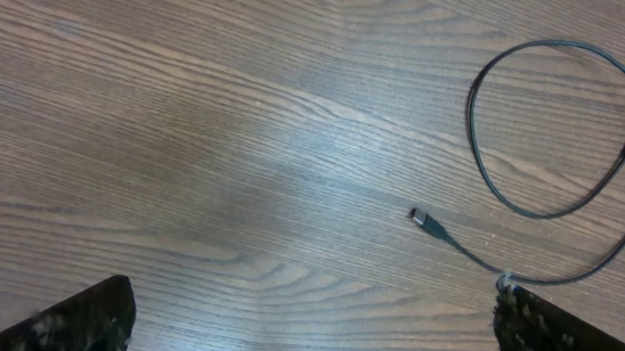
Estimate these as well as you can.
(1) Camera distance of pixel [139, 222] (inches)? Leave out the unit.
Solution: 13
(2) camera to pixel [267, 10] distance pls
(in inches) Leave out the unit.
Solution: 13
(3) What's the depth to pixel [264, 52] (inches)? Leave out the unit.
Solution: 14
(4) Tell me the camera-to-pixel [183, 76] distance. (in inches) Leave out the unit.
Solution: 13
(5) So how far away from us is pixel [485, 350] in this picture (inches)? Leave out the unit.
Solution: 15
